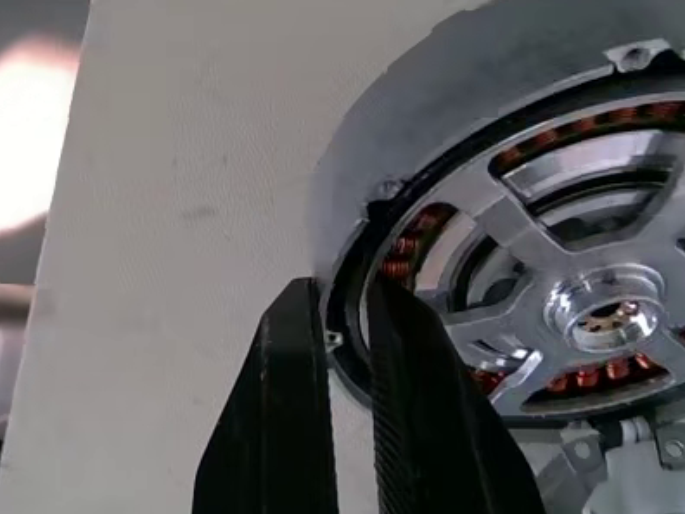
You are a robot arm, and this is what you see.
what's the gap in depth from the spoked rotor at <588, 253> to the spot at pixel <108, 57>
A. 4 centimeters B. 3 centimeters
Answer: A
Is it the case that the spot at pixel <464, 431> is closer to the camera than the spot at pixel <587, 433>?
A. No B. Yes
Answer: B
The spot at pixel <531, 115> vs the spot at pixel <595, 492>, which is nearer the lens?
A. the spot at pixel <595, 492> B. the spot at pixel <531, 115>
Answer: B
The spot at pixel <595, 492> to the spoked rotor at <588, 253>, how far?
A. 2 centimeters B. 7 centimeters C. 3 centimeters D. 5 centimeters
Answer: D
